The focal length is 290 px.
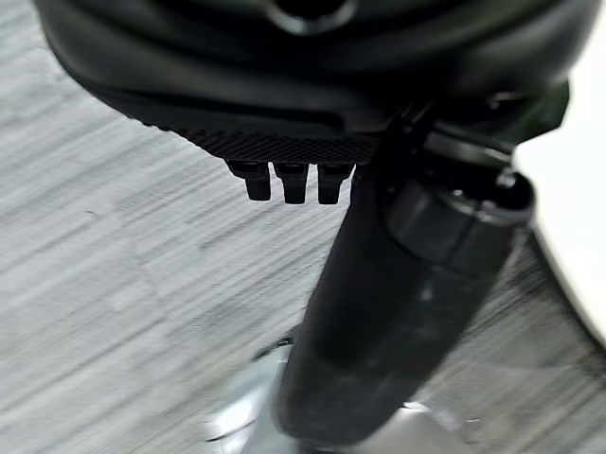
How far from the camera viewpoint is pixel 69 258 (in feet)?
2.09

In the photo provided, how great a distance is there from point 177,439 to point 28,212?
61.6cm

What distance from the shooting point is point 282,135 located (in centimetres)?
7.4

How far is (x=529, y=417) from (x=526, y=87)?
0.74 meters

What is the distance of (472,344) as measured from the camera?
604mm

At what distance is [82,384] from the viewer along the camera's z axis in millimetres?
573

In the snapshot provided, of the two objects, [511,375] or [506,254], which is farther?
[511,375]

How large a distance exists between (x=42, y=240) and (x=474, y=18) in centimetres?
88.7

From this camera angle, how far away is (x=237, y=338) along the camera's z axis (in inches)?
23.58

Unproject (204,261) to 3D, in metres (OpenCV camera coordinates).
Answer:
(-0.251, 0.047, 0.640)

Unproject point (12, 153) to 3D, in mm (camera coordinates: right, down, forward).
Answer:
(-769, -221, 709)

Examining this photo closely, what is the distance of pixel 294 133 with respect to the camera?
0.07 metres

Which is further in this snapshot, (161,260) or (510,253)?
(161,260)

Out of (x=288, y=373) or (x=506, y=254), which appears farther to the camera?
(x=288, y=373)

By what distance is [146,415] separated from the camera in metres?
0.56

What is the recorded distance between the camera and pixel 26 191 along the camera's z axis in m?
0.68

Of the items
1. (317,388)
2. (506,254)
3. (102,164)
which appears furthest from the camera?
(102,164)

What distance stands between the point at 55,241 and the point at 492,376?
3.252 ft

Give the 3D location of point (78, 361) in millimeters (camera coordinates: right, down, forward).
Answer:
(-489, 246, 584)

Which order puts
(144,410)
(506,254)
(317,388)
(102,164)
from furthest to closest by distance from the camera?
(102,164) > (144,410) > (317,388) > (506,254)

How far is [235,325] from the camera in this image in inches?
23.81

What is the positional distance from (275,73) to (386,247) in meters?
0.04

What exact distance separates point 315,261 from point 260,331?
0.19 m
